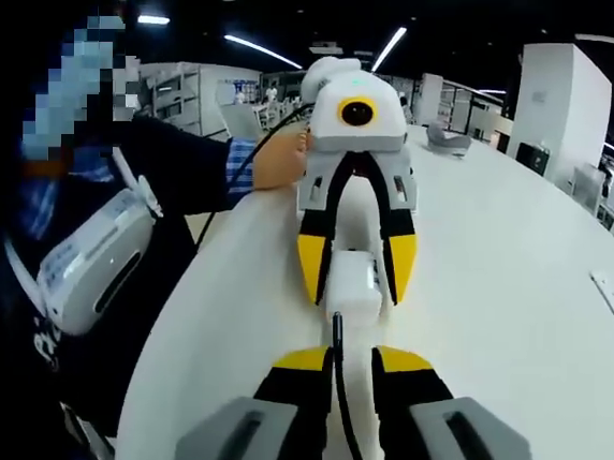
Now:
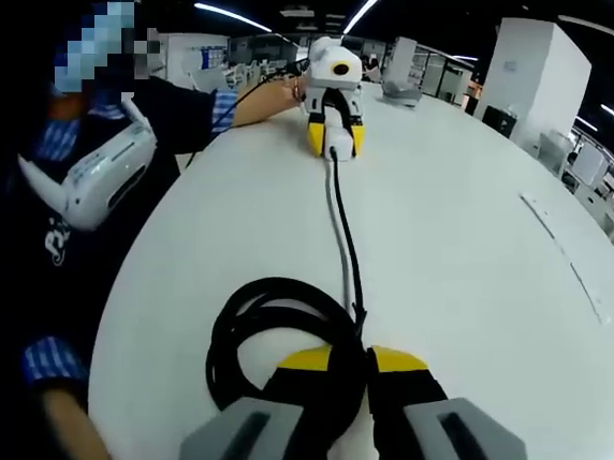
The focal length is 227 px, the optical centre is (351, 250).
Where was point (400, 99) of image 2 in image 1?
[449, 147]
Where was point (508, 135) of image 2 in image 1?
[542, 173]
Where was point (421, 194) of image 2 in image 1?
[513, 316]
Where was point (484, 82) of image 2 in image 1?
[514, 116]
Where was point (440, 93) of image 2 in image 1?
[469, 130]
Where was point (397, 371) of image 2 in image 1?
on the gripper
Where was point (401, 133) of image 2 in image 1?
[466, 201]
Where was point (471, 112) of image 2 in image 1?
[504, 150]
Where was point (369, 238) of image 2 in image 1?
hidden
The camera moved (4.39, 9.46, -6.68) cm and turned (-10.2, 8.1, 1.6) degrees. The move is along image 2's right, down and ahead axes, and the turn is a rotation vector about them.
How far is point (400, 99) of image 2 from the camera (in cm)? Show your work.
Match in image 1: (449, 147)
Lens distortion: too large to triangulate
Depth ≈ 68.7 cm
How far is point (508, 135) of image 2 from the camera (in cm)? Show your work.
Match in image 1: (542, 173)
Lens distortion: too large to triangulate
Depth ≈ 206.0 cm
